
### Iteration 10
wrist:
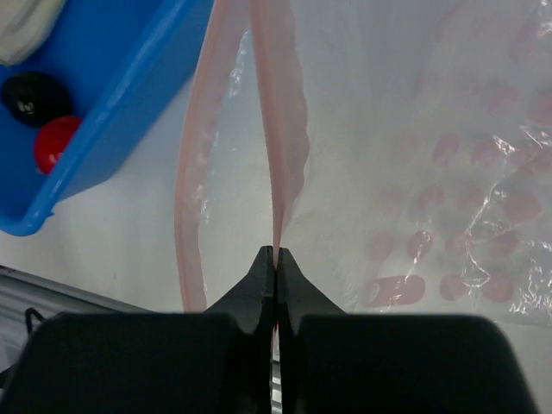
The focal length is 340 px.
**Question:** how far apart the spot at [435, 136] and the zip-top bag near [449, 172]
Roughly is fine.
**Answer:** 0.04 m

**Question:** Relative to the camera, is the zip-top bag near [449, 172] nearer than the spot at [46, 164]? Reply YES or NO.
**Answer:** YES

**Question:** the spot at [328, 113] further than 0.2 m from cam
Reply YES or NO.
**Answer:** YES

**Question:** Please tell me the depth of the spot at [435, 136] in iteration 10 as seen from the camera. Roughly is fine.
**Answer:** 0.30 m


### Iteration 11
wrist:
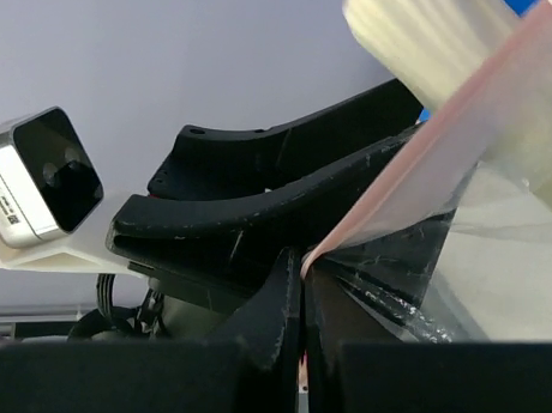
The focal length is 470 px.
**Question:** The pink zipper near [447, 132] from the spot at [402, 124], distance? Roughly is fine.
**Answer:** 0.07 m


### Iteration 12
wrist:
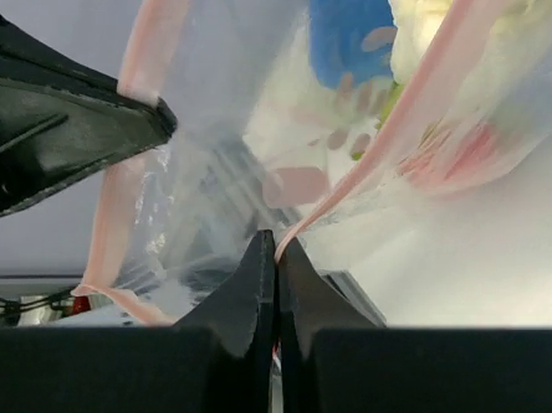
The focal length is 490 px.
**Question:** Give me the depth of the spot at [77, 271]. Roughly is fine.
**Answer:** 0.81 m

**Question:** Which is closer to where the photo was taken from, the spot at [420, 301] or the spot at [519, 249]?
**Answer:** The spot at [519, 249]

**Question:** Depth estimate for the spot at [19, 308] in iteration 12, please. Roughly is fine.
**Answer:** 0.75 m

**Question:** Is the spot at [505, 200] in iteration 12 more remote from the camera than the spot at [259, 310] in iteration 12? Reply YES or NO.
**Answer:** YES

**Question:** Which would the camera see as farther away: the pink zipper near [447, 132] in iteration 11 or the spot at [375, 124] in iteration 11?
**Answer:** The spot at [375, 124] in iteration 11

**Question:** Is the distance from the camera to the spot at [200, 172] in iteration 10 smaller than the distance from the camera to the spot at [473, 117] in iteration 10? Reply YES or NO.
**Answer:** NO

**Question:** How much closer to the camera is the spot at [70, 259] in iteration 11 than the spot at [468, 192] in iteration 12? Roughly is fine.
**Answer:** 0.25 m

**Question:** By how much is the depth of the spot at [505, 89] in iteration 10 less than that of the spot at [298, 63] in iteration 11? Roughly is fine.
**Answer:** 0.36 m

